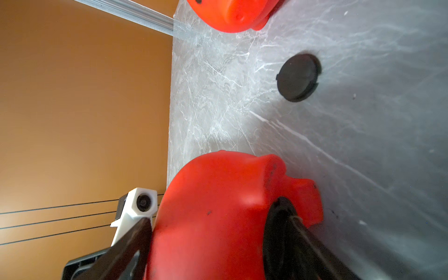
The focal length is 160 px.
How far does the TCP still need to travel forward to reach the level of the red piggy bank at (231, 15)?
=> The red piggy bank at (231, 15) is 8.4 cm ahead.
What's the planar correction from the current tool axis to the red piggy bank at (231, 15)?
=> To center the red piggy bank at (231, 15) on the tool axis, the gripper moves 0.8 cm right and 11.1 cm up.
